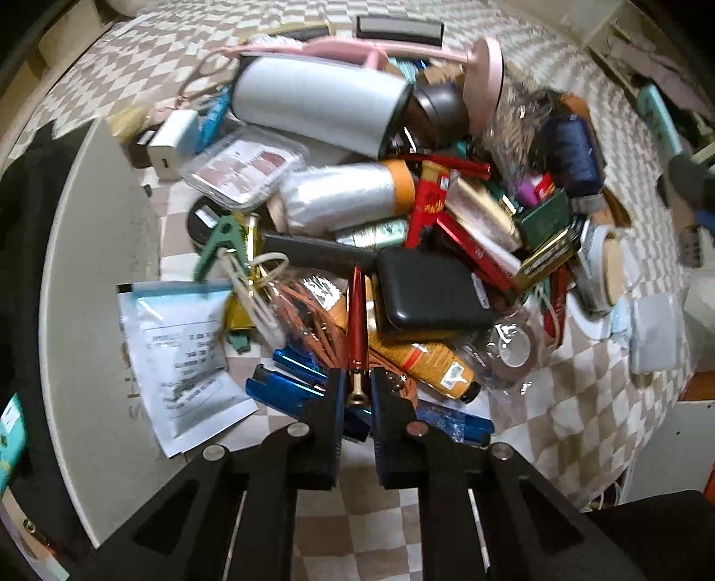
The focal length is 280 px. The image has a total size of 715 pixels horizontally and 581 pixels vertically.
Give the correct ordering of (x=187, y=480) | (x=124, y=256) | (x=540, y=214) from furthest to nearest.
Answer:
1. (x=540, y=214)
2. (x=124, y=256)
3. (x=187, y=480)

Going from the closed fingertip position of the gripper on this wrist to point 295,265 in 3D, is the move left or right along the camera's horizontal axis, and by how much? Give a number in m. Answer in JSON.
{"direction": "left", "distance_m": 0.036}

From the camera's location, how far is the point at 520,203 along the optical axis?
188mm

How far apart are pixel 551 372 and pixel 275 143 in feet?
0.972

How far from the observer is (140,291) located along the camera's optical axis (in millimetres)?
110

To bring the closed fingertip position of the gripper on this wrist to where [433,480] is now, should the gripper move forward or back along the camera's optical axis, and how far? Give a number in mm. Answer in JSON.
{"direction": "back", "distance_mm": 75}

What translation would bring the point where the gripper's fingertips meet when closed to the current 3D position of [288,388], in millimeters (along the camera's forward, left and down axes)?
(25, 39, 14)

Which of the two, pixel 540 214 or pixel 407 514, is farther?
pixel 540 214

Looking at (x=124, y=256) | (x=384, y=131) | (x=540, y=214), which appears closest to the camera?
(x=124, y=256)

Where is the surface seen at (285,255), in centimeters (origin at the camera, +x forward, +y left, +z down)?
(15.2, 4.0, -2.9)

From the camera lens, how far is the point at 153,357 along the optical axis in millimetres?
113

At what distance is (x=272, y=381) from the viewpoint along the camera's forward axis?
156mm

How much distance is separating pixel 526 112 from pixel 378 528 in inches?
14.22

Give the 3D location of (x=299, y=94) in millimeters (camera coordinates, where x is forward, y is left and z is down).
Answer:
(138, 36, -138)

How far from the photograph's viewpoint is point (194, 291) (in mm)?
131

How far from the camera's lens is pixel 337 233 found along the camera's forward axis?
0.186 metres

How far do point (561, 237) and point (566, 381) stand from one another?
13.2cm

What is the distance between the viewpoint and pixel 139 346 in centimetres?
10.9

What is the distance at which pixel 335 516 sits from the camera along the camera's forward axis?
148mm

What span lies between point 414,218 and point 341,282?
0.067 meters

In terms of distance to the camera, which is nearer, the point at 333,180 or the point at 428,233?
the point at 333,180

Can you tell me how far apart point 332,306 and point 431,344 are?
67 mm

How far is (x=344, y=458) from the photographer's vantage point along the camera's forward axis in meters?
0.160

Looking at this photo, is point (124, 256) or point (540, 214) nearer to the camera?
point (124, 256)

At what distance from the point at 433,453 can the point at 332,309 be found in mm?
116

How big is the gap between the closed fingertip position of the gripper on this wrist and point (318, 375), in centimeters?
3.6

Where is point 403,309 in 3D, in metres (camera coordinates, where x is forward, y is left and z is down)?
(0.151, -0.027, 0.002)
